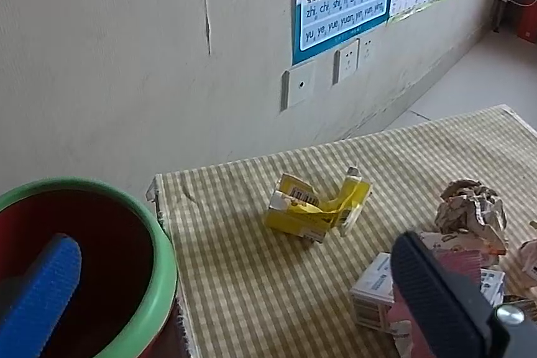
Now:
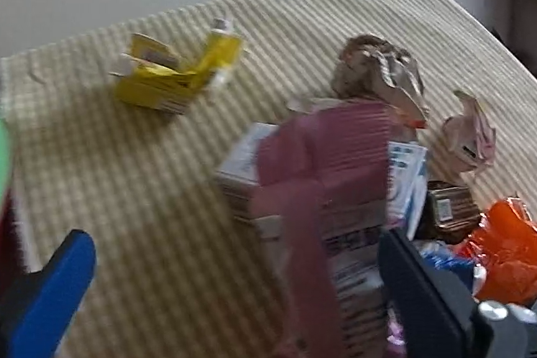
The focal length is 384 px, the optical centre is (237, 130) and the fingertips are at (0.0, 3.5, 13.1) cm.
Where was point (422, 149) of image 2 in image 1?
[501, 273]
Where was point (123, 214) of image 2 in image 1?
[272, 317]
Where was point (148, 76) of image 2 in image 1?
[299, 212]
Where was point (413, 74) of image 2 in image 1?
[498, 212]
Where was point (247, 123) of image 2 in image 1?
[370, 251]
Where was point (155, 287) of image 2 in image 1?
out of view
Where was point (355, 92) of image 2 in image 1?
[454, 228]
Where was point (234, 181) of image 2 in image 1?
[366, 296]
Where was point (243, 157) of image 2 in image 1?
[373, 279]
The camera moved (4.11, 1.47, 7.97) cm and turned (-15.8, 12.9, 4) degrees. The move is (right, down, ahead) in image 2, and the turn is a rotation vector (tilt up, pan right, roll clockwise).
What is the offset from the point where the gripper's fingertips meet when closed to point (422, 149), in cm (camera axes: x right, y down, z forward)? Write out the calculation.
Match in image 1: (501, 273)
Lens distortion: too large to triangulate
Estimated depth ≈ 18.3 cm
Right of the camera ≈ 9.6 cm
Down from the camera ≈ 1.0 cm
Offset = (right, down, depth) - fingertips = (9.6, 1.0, 18.3) - (0.0, 3.5, 13.1) = (9.6, -2.5, 5.2) cm
Would closing now pinch that exact spot? no
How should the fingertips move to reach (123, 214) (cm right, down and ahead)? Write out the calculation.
Match in image 1: (272, 317)
Lens distortion: too large to triangulate
Estimated depth ≈ 23.3 cm
Right of the camera ≈ -7.3 cm
Down from the camera ≈ 5.4 cm
Offset = (right, down, depth) - fingertips = (-7.3, 5.4, 23.3) - (0.0, 3.5, 13.1) = (-7.3, 1.9, 10.2) cm
Would closing now pinch that exact spot? no
